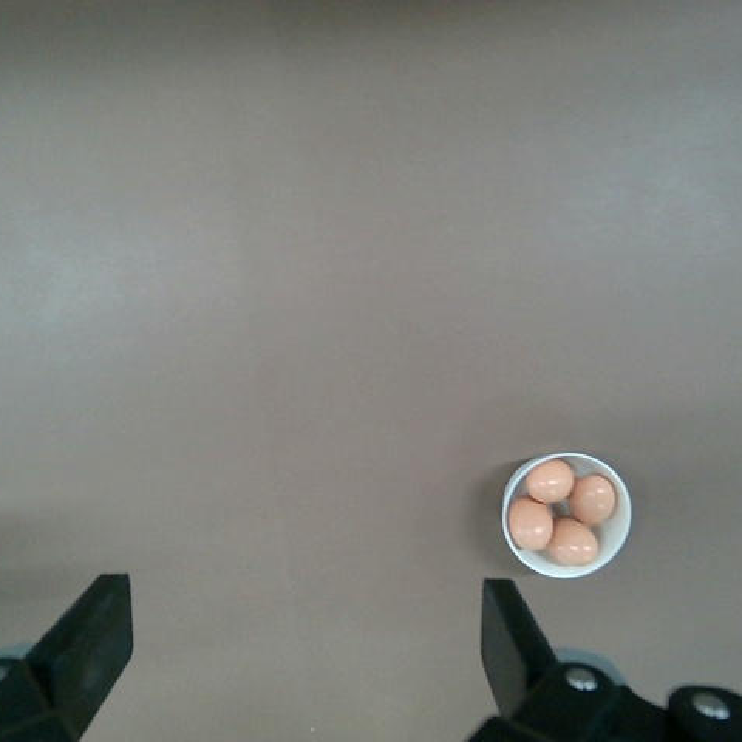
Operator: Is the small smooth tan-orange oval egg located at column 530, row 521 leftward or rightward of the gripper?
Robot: right
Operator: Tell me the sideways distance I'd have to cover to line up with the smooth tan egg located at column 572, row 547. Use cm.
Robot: right by 21.6 centimetres
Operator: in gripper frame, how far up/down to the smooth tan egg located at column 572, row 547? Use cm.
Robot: down by 14.2 centimetres
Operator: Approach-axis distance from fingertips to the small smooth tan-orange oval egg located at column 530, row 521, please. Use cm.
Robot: 36.9 centimetres
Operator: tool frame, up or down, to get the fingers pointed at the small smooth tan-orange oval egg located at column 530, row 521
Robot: down
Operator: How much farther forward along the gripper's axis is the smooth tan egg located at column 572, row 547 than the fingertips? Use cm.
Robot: 36.3 centimetres
